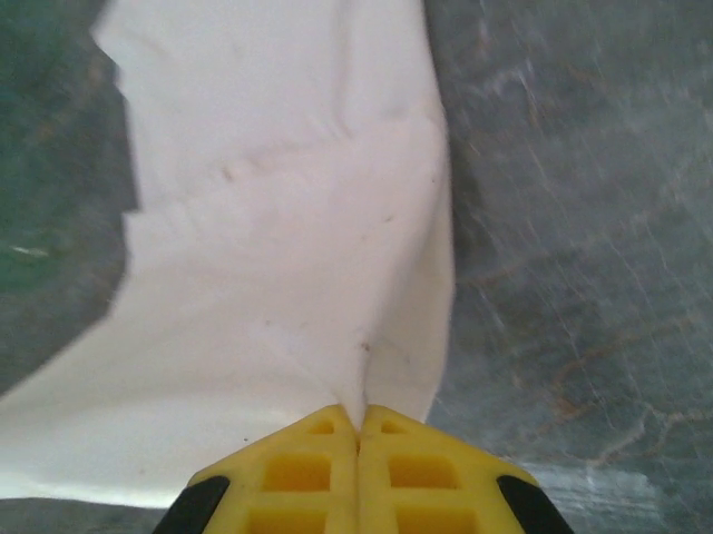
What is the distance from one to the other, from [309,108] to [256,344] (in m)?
0.14

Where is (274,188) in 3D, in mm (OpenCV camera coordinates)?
(-52, -45, 262)

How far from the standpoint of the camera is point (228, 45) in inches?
11.24

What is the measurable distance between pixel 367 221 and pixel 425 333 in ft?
0.21

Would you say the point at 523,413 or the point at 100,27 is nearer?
the point at 523,413

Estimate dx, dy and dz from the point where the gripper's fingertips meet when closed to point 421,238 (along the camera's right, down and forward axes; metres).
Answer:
(0.029, -0.047, 0.122)

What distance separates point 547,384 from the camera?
0.21 metres

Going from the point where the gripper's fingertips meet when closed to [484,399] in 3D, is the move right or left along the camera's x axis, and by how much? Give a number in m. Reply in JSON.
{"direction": "right", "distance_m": 0.062}

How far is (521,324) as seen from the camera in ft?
0.70

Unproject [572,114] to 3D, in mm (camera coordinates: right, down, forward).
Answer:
(100, -71, 206)

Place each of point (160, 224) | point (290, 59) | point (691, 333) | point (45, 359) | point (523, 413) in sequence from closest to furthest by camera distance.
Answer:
point (691, 333)
point (523, 413)
point (290, 59)
point (160, 224)
point (45, 359)

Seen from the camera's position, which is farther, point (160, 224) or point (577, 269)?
point (160, 224)

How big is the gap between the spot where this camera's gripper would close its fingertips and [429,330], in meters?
0.13

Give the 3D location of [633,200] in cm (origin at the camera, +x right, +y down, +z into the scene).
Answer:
(12.3, -2.8, 19.6)

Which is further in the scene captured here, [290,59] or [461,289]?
[290,59]

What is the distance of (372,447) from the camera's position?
72 mm

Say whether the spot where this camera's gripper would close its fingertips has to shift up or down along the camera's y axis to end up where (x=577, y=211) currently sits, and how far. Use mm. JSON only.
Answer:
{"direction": "up", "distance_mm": 60}

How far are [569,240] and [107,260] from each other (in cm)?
32.0

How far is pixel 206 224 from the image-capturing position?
27.9 cm

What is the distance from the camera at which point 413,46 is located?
0.772 ft

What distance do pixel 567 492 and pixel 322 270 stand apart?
16.2cm

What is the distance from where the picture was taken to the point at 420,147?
0.23 m

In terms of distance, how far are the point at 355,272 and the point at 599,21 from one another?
164mm

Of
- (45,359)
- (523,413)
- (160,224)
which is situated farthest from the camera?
(45,359)

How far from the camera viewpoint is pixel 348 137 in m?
0.25

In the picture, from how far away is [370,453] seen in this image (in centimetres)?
7.0

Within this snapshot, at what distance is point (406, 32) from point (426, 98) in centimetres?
4.1
